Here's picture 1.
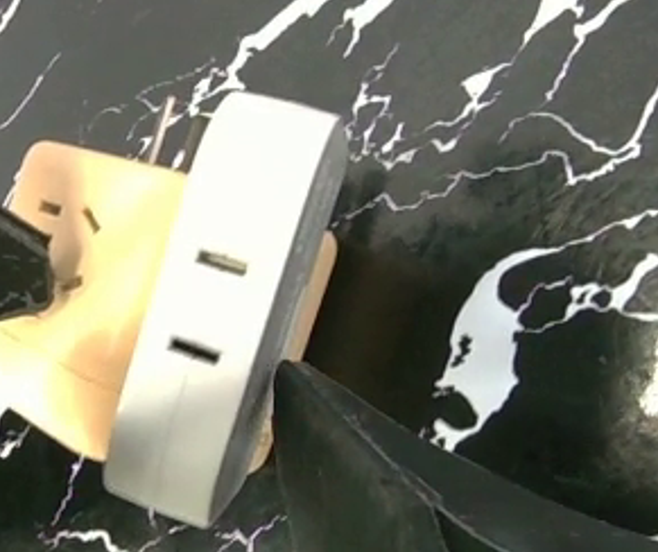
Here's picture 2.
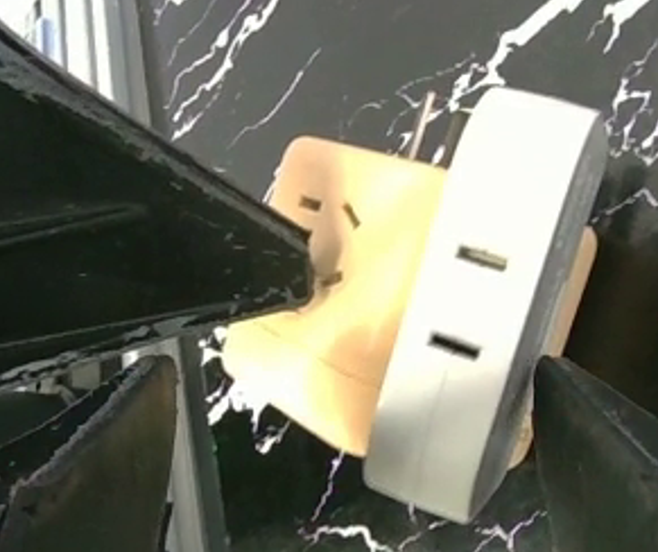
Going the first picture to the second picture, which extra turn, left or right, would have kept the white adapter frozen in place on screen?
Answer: right
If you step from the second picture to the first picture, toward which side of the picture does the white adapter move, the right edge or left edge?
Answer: left edge
